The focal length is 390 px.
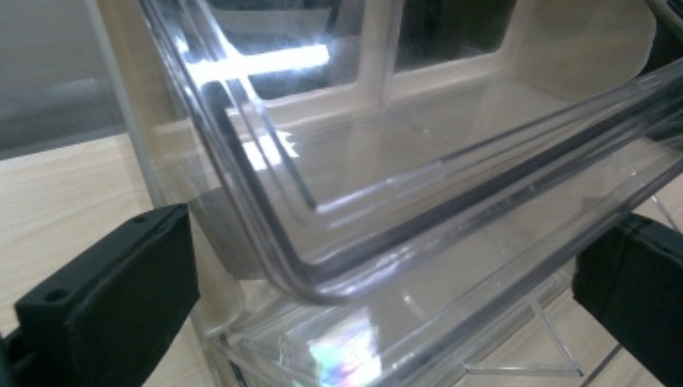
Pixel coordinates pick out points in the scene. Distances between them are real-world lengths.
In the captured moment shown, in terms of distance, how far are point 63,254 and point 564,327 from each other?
0.361 m

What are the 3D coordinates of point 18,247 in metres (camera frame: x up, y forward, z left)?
(-0.039, 0.278, 0.234)

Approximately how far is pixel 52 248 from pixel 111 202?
55 millimetres

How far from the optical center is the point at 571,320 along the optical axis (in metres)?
0.275

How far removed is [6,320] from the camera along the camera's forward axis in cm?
23.7

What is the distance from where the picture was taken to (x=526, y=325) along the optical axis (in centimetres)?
26.8

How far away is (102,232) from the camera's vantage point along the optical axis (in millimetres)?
295

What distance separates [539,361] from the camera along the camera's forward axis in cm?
25.0

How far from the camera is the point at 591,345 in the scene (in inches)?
10.32

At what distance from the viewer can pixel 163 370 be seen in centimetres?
22.3

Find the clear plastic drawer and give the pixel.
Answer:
(428, 209)

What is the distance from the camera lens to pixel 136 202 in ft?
1.059

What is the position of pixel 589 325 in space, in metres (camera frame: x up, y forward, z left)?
(-0.094, 0.273, -0.176)

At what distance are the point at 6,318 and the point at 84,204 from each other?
103 millimetres
